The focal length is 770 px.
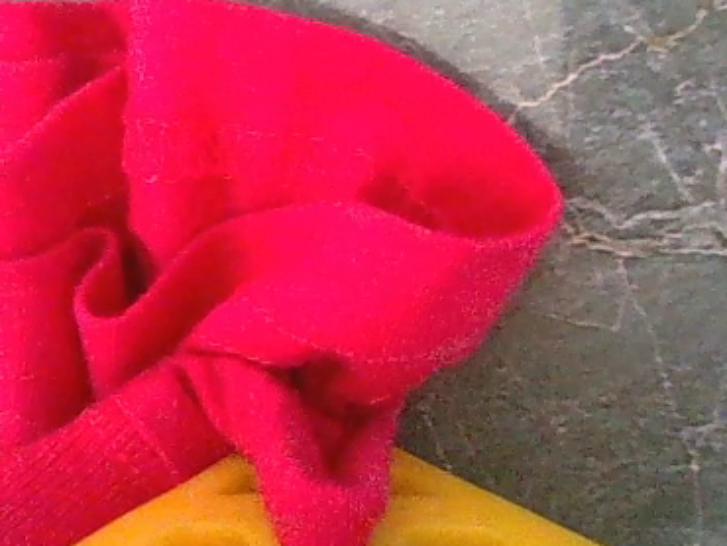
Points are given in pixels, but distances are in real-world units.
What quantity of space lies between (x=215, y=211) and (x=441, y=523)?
4.1cm

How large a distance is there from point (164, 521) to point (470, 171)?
4.6 centimetres

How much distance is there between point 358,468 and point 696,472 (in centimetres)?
3.9

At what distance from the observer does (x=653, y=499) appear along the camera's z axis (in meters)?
0.091

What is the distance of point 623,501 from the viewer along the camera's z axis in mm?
92

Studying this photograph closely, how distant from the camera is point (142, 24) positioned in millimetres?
84

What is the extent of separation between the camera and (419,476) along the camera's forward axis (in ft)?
0.278

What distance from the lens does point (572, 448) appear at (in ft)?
0.304

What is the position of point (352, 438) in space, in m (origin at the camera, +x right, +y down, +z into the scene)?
(-0.001, 0.017, 0.082)

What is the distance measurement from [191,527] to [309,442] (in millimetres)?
13

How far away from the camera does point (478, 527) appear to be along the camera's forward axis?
0.074m

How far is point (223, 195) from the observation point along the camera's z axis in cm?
8.8

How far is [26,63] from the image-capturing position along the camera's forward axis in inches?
3.50

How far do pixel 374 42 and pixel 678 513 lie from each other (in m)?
0.063

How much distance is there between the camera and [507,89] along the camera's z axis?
8.3 centimetres

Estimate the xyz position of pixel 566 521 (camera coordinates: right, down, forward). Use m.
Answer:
(0.024, 0.030, 0.096)

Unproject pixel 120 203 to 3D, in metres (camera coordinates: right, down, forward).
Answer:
(-0.030, -0.009, 0.093)
